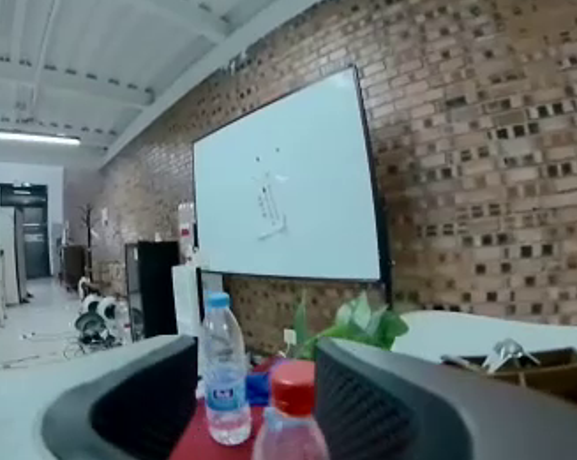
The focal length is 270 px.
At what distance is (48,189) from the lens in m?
4.95

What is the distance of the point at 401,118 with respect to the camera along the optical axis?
1.22 m

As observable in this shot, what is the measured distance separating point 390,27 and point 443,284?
1334 mm

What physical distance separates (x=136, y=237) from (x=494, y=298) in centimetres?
357.8

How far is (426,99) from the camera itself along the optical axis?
1.13 metres

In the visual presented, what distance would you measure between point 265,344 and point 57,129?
446.1cm

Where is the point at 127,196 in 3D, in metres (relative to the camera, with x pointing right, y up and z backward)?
(-2.243, 0.447, -3.306)

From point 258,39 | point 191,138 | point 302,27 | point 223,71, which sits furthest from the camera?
point 191,138

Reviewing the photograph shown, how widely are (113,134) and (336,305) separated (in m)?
4.52

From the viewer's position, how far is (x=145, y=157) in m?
2.90

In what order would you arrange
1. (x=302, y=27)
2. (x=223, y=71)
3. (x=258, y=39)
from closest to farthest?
(x=302, y=27), (x=258, y=39), (x=223, y=71)

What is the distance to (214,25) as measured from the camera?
1.84 m

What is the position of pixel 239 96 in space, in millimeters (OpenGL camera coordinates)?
(-367, 1037, -1878)

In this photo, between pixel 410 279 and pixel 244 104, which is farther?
pixel 244 104

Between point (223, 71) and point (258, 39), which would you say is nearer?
point (258, 39)

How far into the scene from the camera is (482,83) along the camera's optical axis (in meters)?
0.97

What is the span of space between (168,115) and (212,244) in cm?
179.6

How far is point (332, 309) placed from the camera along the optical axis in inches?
60.11

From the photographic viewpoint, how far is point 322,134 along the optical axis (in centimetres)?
114.1

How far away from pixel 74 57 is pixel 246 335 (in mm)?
3150

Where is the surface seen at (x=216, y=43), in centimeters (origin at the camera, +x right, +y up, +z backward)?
(-61.7, 167.7, -199.4)

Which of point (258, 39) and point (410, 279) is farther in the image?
point (258, 39)

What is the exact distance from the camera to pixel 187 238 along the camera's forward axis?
74.48 inches
